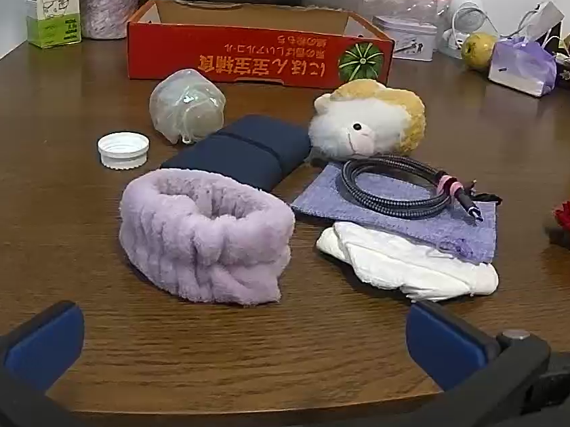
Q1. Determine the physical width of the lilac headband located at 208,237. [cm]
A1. 9.0 centimetres

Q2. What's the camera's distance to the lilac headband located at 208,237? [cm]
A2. 24.2 centimetres

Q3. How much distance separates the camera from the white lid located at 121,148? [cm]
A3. 39.8 centimetres

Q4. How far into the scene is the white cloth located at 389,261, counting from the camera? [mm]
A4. 290 millimetres

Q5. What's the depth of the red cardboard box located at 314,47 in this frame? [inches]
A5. 23.7 inches

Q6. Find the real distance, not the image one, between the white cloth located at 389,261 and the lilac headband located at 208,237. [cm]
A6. 11.6 centimetres

